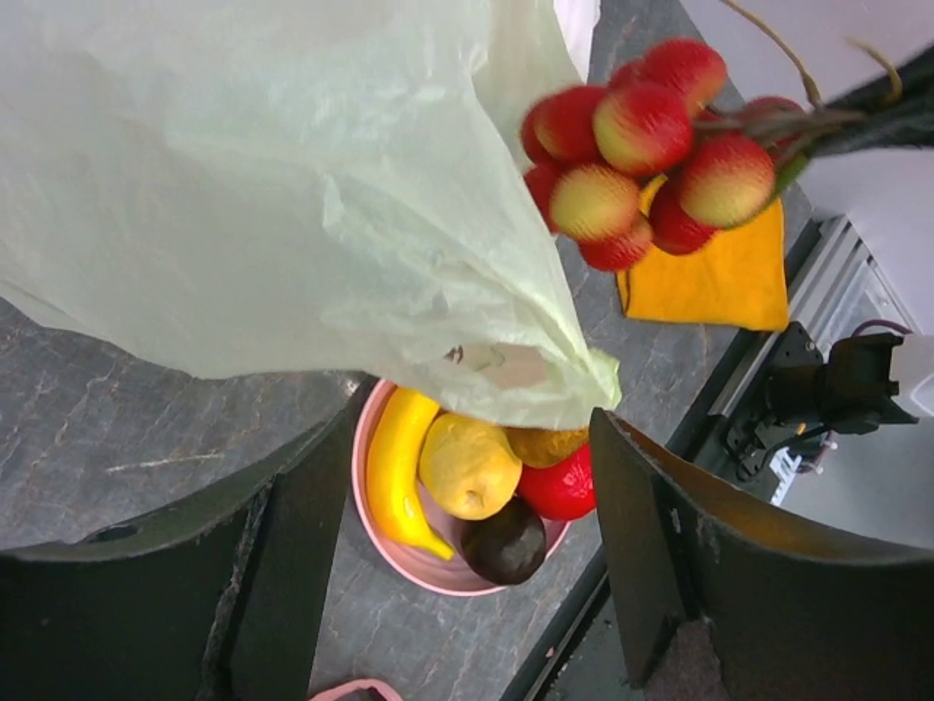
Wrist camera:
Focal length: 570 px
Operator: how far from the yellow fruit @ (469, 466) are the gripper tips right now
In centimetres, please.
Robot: 24.7 cm
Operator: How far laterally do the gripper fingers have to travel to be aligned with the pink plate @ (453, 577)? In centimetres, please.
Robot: left: 1.5 cm
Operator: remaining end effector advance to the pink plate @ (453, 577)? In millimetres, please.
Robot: 62 mm
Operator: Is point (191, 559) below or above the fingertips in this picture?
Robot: below
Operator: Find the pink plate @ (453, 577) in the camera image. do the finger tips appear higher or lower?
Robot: higher
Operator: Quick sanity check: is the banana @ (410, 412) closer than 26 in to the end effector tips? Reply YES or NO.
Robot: YES
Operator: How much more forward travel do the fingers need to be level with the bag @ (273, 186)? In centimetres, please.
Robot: 6.7 cm
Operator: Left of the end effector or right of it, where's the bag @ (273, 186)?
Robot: left
